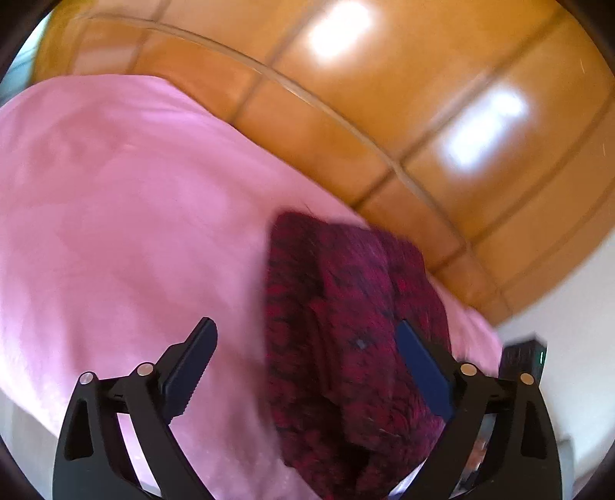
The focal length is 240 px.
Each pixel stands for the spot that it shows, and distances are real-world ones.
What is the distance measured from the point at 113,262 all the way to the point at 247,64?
52.5 centimetres

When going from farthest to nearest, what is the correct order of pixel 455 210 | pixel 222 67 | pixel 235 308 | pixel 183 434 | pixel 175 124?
pixel 455 210, pixel 222 67, pixel 175 124, pixel 235 308, pixel 183 434

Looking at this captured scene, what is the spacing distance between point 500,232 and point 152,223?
0.924 metres

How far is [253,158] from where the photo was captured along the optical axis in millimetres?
362

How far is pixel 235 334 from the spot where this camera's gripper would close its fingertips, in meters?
0.097

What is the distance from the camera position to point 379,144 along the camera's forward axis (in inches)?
20.09

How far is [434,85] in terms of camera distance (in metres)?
0.381

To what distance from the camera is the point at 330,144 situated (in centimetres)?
53.1

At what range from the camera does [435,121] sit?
0.442 m

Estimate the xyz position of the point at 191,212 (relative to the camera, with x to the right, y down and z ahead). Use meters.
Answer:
(-0.124, -0.048, 0.228)

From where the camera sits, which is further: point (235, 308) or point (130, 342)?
point (235, 308)

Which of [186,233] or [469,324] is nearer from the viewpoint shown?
[186,233]

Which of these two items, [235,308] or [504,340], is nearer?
[235,308]

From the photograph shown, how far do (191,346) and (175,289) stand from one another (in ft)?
0.403

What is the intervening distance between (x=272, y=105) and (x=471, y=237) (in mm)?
716

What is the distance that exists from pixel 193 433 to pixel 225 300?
123 millimetres

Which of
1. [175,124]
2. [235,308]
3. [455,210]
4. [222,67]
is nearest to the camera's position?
[235,308]

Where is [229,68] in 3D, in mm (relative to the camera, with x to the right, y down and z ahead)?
(-189, -457, 415)

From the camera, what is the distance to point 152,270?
179mm

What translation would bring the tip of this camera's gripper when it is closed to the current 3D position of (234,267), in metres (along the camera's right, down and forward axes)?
(-0.072, -0.025, 0.097)

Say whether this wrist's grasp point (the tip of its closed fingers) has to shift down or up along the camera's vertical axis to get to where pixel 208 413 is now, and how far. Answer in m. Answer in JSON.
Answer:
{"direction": "down", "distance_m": 0.090}

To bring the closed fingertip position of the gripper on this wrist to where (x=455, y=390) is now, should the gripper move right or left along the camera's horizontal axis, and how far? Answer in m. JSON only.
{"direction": "right", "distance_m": 0.054}

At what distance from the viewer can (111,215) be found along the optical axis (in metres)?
0.168

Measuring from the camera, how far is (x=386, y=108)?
0.450 meters

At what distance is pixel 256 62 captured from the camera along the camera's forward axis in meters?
0.406

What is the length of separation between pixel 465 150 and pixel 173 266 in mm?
668

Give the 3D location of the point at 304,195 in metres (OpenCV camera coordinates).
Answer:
(-0.005, -0.106, 0.392)
